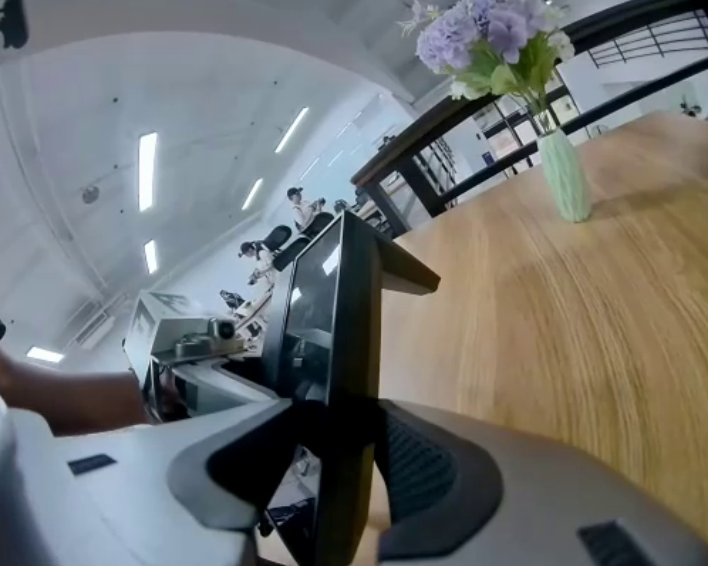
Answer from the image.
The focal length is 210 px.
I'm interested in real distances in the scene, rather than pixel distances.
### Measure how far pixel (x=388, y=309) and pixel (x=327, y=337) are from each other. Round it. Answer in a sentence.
It's about 0.3m.

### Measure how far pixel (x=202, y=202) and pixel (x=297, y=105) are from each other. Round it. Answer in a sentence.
It's about 2.9m.

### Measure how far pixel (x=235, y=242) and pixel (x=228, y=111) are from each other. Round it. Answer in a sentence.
It's about 3.1m.

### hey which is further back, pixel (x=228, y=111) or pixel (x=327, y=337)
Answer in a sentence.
Pixel (x=228, y=111) sits farther back.

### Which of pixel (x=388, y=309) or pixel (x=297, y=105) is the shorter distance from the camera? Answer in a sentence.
The closer one is pixel (x=388, y=309).

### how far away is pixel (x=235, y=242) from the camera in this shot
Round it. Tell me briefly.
Roughly 5.0m from the viewpoint.

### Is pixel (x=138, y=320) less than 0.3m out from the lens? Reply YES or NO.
YES

